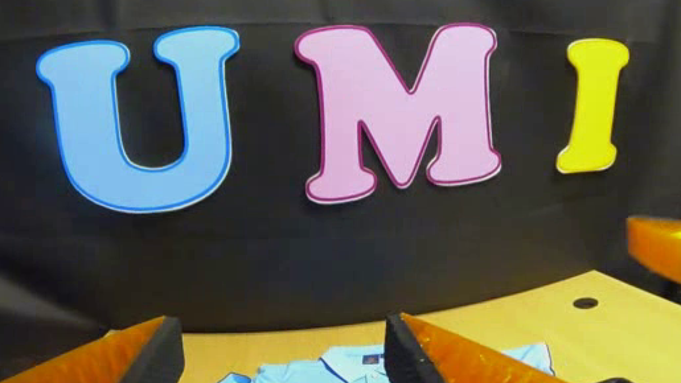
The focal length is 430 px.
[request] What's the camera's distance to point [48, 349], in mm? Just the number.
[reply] 670
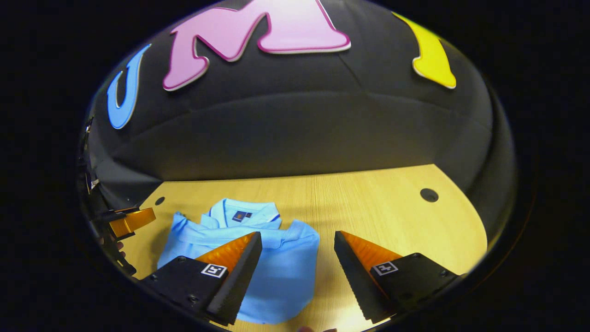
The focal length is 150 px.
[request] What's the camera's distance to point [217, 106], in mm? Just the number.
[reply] 234
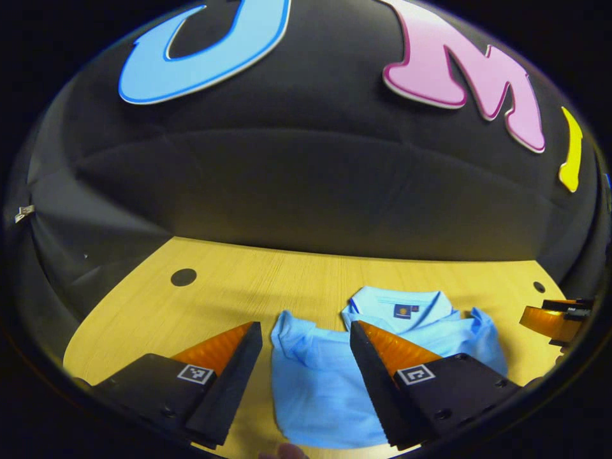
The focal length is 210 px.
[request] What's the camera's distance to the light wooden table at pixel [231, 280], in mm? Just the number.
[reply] 318
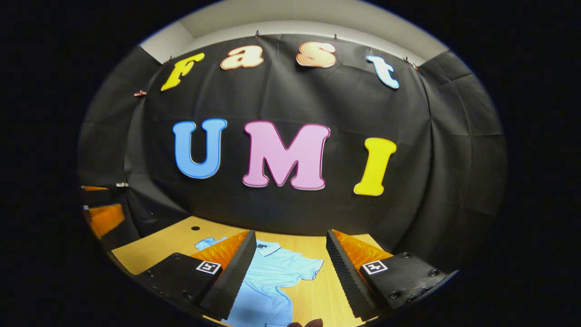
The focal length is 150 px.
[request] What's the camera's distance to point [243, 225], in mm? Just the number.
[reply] 712
